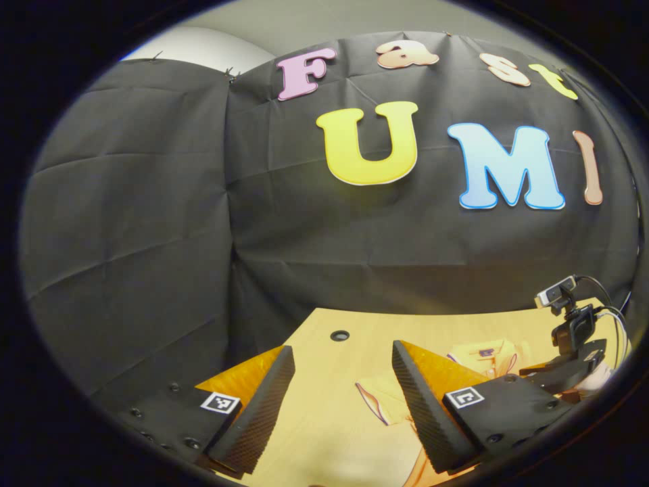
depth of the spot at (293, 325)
35.3 inches
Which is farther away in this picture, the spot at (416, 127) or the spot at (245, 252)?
The spot at (245, 252)
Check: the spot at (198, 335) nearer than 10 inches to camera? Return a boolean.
False
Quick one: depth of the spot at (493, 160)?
19.6 inches
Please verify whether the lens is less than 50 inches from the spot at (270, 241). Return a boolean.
True
